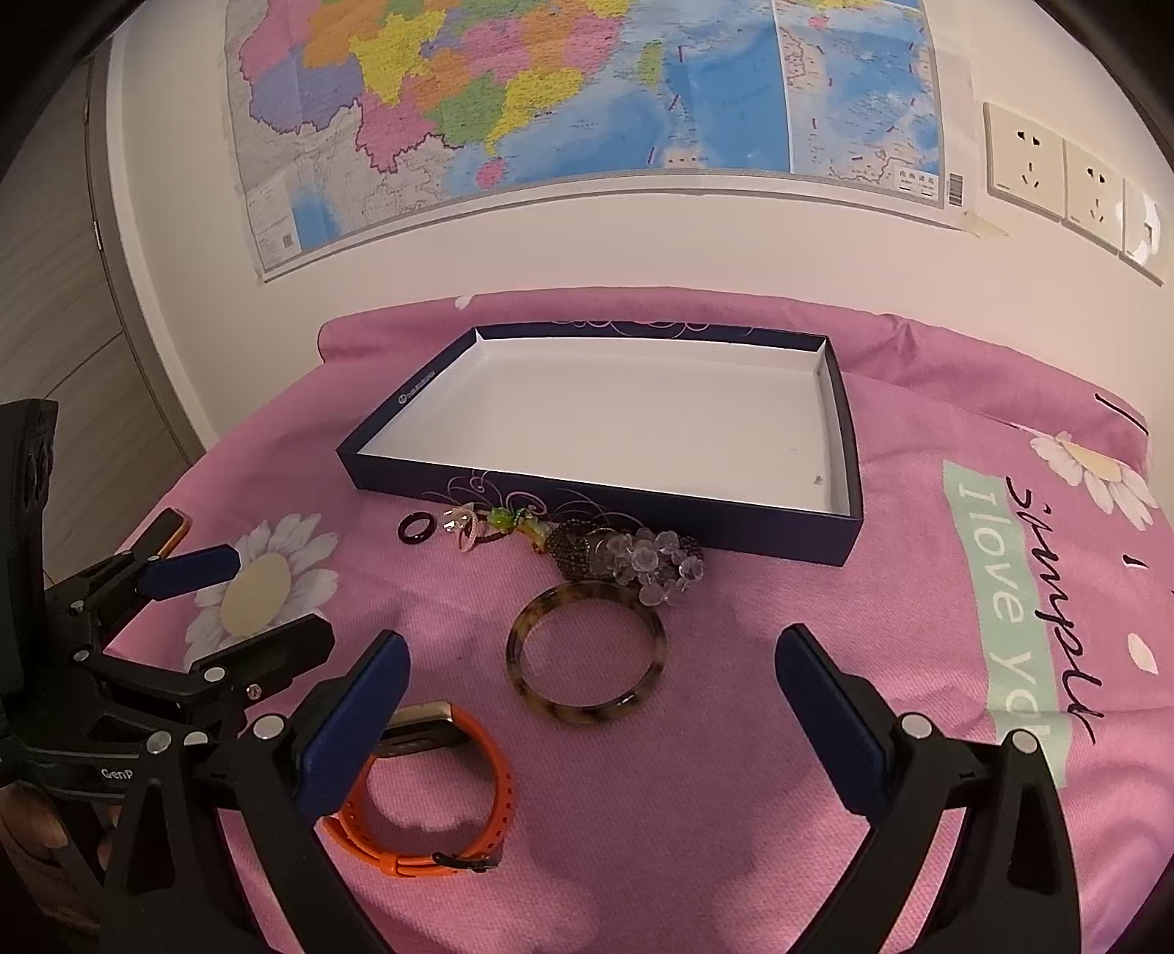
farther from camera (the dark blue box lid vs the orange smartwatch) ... dark blue box lid
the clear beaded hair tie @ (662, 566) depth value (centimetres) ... 18.8
